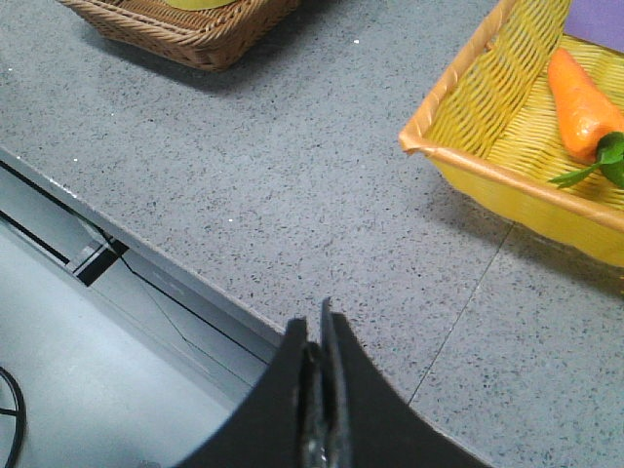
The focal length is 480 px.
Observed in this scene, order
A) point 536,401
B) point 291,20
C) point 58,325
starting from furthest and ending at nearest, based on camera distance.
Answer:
point 58,325 > point 291,20 > point 536,401

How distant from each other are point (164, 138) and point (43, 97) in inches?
6.06

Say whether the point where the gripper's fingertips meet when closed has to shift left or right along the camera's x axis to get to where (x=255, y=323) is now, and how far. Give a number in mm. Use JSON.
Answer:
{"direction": "left", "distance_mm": 39}

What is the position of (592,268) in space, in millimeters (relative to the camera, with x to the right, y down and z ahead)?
(185, 30, 317)

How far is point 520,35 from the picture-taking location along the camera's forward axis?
0.399 meters

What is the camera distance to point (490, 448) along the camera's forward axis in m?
0.260

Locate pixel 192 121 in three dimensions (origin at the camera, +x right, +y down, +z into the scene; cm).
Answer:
(-10.6, -9.3, 44.0)

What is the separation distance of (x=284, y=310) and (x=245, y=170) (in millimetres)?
134

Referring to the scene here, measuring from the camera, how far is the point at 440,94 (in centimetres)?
31.5

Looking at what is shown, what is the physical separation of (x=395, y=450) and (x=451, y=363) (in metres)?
0.244

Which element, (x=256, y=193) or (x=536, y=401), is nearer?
(x=536, y=401)

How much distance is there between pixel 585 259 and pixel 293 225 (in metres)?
0.200

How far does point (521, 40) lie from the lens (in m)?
0.399

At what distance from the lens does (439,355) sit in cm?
29.2

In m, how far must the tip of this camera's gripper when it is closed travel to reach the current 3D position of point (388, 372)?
0.187

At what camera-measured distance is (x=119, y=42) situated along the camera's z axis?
52.9 cm

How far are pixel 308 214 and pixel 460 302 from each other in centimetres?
12.6

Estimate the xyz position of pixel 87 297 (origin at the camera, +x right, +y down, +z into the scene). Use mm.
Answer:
(-598, 203, 1305)

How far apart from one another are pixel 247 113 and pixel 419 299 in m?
0.234

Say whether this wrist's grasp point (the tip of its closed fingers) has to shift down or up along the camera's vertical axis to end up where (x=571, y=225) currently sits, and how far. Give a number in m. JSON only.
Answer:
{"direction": "up", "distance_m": 0.030}

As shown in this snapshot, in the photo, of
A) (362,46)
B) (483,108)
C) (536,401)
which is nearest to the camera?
(536,401)

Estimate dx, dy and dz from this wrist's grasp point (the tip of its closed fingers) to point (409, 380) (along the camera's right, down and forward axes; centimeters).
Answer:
(5.6, 6.1, 16.8)

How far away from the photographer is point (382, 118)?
1.376 feet

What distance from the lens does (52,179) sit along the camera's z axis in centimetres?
41.4

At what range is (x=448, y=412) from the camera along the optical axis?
0.273 meters

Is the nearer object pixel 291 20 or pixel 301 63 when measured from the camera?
pixel 301 63
